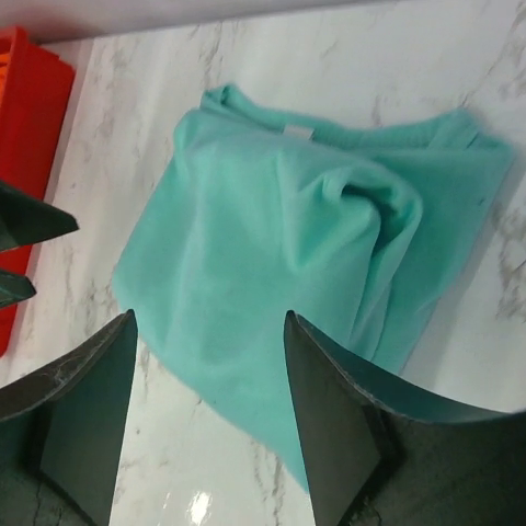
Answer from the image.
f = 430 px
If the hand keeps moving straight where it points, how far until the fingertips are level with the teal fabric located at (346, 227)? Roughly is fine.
47 mm
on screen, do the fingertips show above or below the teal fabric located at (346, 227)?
Below
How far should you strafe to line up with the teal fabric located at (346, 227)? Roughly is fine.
Right: 57 mm
